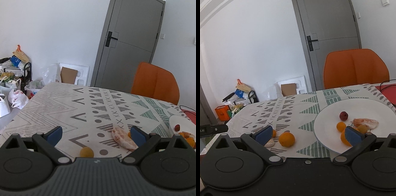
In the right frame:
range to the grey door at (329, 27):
52.5 in
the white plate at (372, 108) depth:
10.1 in
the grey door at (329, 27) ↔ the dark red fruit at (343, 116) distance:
60.2 in
